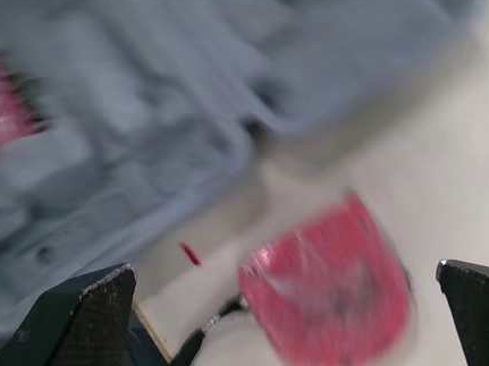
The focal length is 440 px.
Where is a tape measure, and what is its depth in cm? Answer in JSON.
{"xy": [328, 297], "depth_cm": 16.3}
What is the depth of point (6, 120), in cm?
18.0
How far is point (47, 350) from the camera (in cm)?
6.2
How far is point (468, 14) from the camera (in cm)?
19.0
